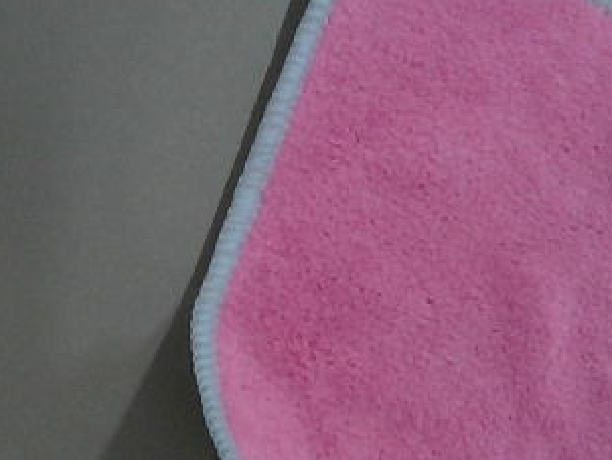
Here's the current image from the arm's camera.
How far back is the point at (x=454, y=189) relative to the point at (x=51, y=86), as seen by the camera, in cm?
Answer: 4.2cm behind.
How far away from the viewer does the point at (x=379, y=173) sit, in cm?
Answer: Somewhere near 24.2cm.
How far is the point at (x=536, y=390) to the point at (x=560, y=15), in cm?
Answer: They're about 10.4cm apart.
Is the point at (x=562, y=311) or the point at (x=148, y=35) the nearer one?
Answer: The point at (x=148, y=35) is the nearer one.
Does the point at (x=560, y=15) fall at a range of less than 17cm from the camera? (yes/no)
Answer: no
Distance from camera to the point at (x=536, y=390): does it exceed 40cm? (yes/no)
Answer: no
